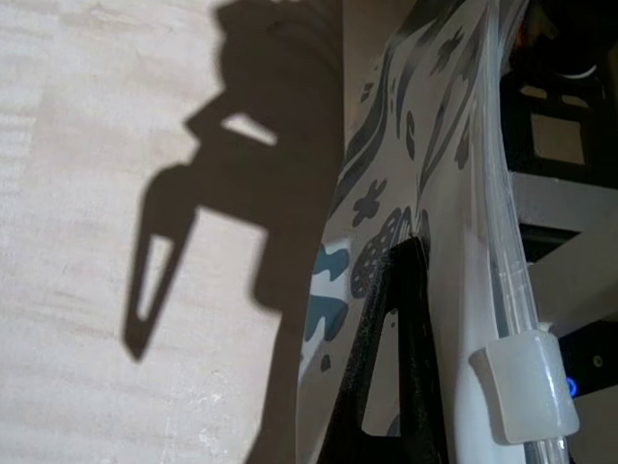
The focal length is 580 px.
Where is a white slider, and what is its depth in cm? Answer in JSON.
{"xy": [525, 384], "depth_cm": 6.7}
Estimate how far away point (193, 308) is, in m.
0.218
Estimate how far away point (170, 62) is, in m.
0.252
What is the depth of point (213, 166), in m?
0.241
